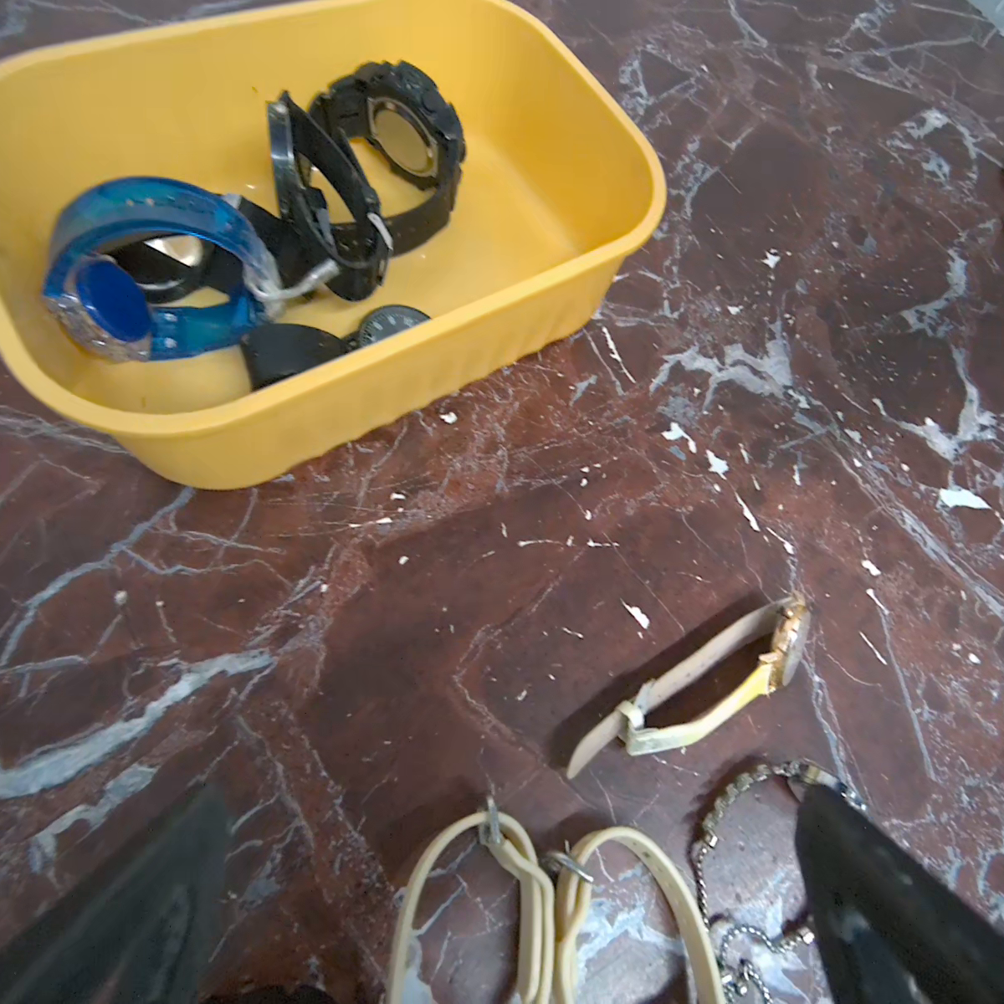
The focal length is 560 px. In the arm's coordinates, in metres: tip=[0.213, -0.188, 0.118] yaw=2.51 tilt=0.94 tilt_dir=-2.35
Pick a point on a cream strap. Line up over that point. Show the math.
Cream strap: at (572, 901)
Where the gripper would land: (454, 808)
Gap right in the picture ~ 0.036 m
Gap up in the picture ~ -0.024 m
Picture right, in the arm's axes = (cos(yaw), sin(yaw)) = (cos(2.51), sin(2.51)) = (-0.807, 0.590)
Picture up, in the arm's axes = (-sin(yaw), cos(yaw)) = (-0.590, -0.807)
Move = gap right * picture right + gap up * picture up = 0.036 * (-0.807, 0.590) + (-0.024) * (-0.590, -0.807) = (-0.015, 0.041) m
New position = tip + move = (0.213, -0.188) + (-0.015, 0.041) = (0.198, -0.147) m
Distance to move = sqrt((-0.015)**2 + 0.041**2) = 0.044 m
Lined up already (within 0.02 m)? 0.044 >= 0.02, so no
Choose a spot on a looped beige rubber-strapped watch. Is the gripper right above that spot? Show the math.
Looped beige rubber-strapped watch: at (779, 618)
Where the gripper would land: (454, 808)
Gap right in the picture ~ 0.123 m
Gap up in the picture ~ 0.062 m
Picture right, in the arm's axes = (cos(yaw), sin(yaw)) = (cos(2.51), sin(2.51)) = (-0.807, 0.590)
Picture up, in the arm's axes = (-sin(yaw), cos(yaw)) = (-0.590, -0.807)
Move = gap right * picture right + gap up * picture up = 0.123 * (-0.807, 0.590) + 0.062 * (-0.590, -0.807) = (-0.136, 0.023) m
New position = tip + move = (0.213, -0.188) + (-0.136, 0.023) = (0.077, -0.165) m
Distance to move = sqrt((-0.136)**2 + 0.023**2) = 0.138 m
Lined up (within 0.02 m)? 0.138 >= 0.02, so no
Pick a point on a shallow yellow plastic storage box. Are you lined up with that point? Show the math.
Shallow yellow plastic storage box: at (143, 102)
Where the gripper would land: (454, 808)
Gap right in the picture ~ -0.140 m
Gap up in the picture ~ 0.237 m
Picture right, in the arm's axes = (cos(yaw), sin(yaw)) = (cos(2.51), sin(2.51)) = (-0.807, 0.590)
Picture up, in the arm's axes = (-sin(yaw), cos(yaw)) = (-0.590, -0.807)
Move = gap right * picture right + gap up * picture up = -0.140 * (-0.807, 0.590) + 0.237 * (-0.590, -0.807) = (-0.027, -0.274) m
New position = tip + move = (0.213, -0.188) + (-0.027, -0.274) = (0.186, -0.462) m
Distance to move = sqrt((-0.027)**2 + (-0.274)**2) = 0.275 m
Lined up (within 0.02 m)? 0.275 >= 0.02, so no
